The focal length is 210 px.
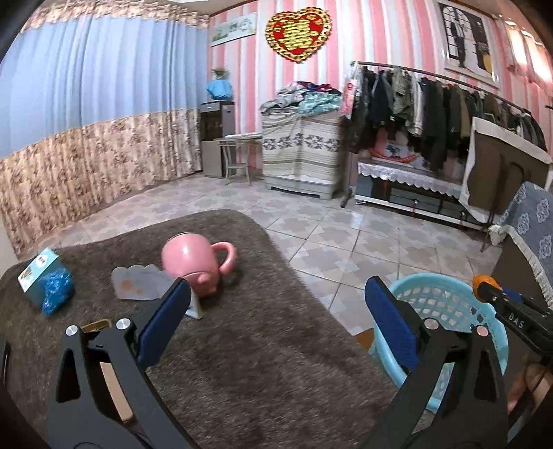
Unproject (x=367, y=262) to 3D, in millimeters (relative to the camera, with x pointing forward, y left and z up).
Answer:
(1144, -523, -246)

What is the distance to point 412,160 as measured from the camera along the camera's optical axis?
1797 mm

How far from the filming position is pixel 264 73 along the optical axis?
2199mm

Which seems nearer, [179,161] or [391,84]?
[391,84]

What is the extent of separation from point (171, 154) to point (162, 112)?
585mm

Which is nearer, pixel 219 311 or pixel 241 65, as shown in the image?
pixel 219 311

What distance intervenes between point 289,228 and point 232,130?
181.6 cm

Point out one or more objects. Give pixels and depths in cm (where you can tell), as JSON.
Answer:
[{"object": "pink mug", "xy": [194, 259], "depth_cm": 25.0}, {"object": "grey coaster", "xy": [138, 282], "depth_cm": 23.9}, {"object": "teal box", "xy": [37, 272]}, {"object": "crumpled blue wrapper", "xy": [57, 290]}, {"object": "peel", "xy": [483, 278]}, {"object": "clothes rack", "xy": [431, 110], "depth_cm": 119.5}]

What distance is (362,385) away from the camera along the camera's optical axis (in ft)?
0.50

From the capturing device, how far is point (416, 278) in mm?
295

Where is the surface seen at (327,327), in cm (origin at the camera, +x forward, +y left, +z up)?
(22.9, -6.0, -12.8)

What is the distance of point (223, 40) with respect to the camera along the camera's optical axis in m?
2.17

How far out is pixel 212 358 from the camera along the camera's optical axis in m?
0.18

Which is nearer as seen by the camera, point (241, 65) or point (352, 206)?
point (352, 206)

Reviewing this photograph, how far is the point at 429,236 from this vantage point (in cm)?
138.4

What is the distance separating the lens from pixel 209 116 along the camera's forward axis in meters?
2.47

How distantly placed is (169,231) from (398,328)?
416mm

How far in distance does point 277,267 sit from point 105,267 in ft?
1.02
